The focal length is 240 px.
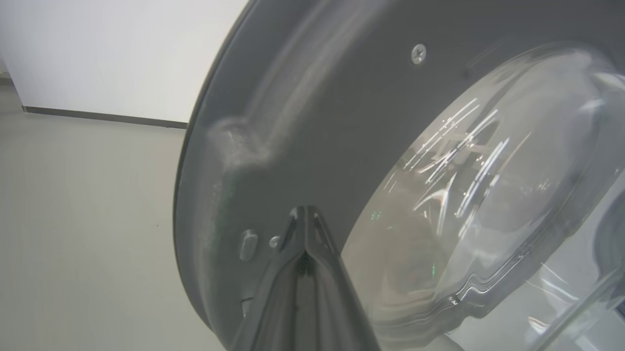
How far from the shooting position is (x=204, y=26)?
826mm

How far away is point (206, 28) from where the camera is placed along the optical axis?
2.730 ft

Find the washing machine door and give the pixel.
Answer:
(341, 122)

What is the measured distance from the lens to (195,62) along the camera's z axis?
897mm

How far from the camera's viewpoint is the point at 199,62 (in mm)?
898
